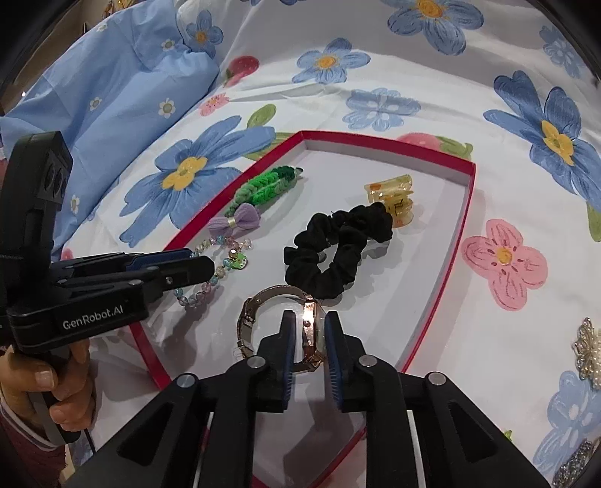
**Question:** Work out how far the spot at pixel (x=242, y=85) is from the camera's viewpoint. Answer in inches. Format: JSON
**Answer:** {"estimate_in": 15.7}

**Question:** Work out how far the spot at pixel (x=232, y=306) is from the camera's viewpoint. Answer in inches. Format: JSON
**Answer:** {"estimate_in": 6.6}

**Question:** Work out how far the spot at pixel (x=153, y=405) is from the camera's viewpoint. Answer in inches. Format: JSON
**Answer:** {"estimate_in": 1.9}

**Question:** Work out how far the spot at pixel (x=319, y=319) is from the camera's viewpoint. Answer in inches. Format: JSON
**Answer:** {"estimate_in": 5.1}

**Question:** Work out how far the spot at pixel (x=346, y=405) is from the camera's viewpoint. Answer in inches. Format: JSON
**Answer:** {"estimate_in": 2.5}

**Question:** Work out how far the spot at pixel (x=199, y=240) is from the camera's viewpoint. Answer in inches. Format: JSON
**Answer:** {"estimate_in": 8.4}

